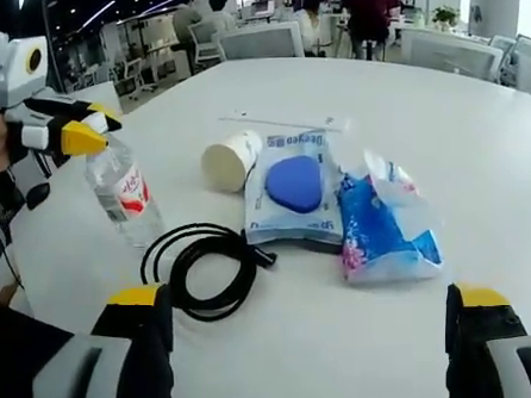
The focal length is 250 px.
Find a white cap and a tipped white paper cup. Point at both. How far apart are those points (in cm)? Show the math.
White cap: pixel (100, 122), depth ≈ 19.1 cm
Tipped white paper cup: pixel (231, 160), depth ≈ 32.9 cm
Offset in the image plane ≈ 11.6 cm
Depth offset = 32.9 - 19.1 = 13.8 cm
Straight-line distance = √(offset in the image plane² + depth offset²) = √(11.6² + 13.8²) = 18.0 cm
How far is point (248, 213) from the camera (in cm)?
28.8
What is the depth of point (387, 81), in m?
0.715
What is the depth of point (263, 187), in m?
0.333
